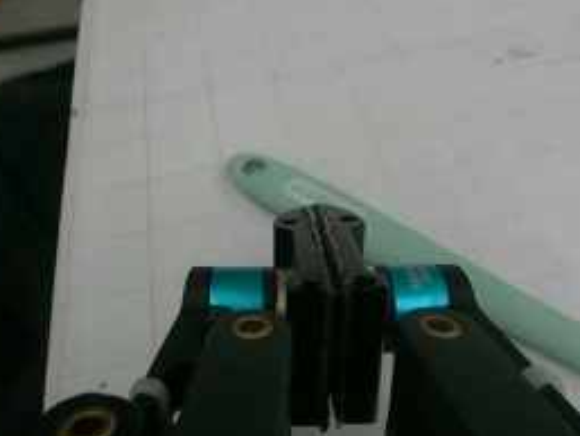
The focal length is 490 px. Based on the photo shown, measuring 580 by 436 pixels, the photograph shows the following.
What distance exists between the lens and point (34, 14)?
56.14 inches

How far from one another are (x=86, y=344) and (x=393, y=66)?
137 mm

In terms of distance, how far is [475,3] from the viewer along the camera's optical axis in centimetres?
20.2

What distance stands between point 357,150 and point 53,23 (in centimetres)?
152.0

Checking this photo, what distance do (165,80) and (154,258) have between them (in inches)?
3.15

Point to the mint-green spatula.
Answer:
(477, 278)

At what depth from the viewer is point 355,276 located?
0.254 feet

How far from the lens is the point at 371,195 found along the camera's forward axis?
14.4 cm

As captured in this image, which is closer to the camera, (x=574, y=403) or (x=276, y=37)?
(x=574, y=403)

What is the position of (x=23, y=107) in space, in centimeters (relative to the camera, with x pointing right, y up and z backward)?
(-15.8, 6.6, -28.3)

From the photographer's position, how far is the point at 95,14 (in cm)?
21.4

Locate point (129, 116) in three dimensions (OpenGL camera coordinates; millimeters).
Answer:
(-57, 36, -172)

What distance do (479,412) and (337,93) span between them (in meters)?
0.14

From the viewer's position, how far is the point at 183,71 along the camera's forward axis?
18.6 centimetres

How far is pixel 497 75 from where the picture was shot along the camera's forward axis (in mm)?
174

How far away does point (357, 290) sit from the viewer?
7.5 centimetres

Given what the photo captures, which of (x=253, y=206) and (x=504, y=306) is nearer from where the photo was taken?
(x=504, y=306)

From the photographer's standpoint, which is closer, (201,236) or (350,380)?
(350,380)
